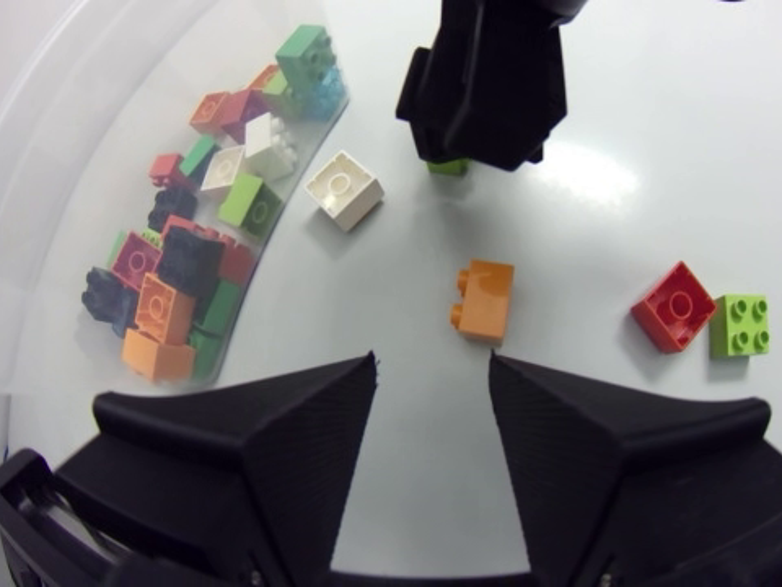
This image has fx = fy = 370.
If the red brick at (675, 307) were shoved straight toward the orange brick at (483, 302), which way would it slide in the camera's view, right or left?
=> left
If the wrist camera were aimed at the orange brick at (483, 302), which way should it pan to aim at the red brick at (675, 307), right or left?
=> right
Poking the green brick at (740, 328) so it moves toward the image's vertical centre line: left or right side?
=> right
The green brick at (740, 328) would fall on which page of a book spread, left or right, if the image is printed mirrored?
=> left
